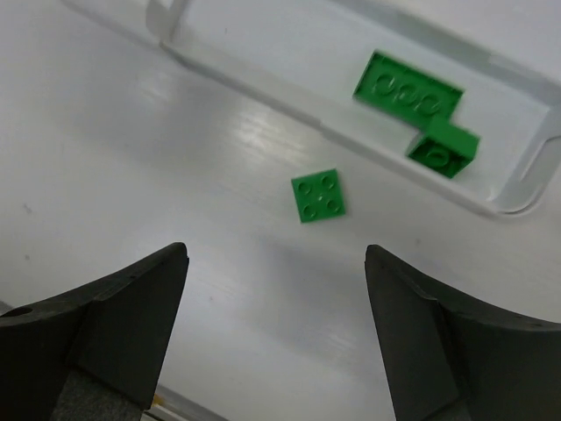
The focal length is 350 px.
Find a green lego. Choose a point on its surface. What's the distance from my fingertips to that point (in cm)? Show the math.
Where the fingertips would meet: at (274, 252), depth ≈ 14.9 cm
Green lego: at (447, 148), depth ≈ 20.5 cm
Ahead = object depth - fingertip depth = 20.5 - 14.9 = 5.6 cm
Right of the fingertips ≈ 10.1 cm
Down from the fingertips ≈ -5.5 cm
Total distance = √(ahead² + right² + down²) = √(5.6² + 10.1² + (-5.5)²) = 12.8 cm
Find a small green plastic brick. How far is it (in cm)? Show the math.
Position in the image: (318, 195)
Edge pixels: (313, 173), (323, 219)
Span in the image = √((323 - 313)² + (219 - 173)²) = 47 px
True span ≈ 3.1 cm
Distance = focal length × true span / span in the image = 350 × 3.1 / 47 = 23.1 cm
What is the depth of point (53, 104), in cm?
26.4
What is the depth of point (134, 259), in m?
0.269
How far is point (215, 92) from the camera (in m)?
0.249
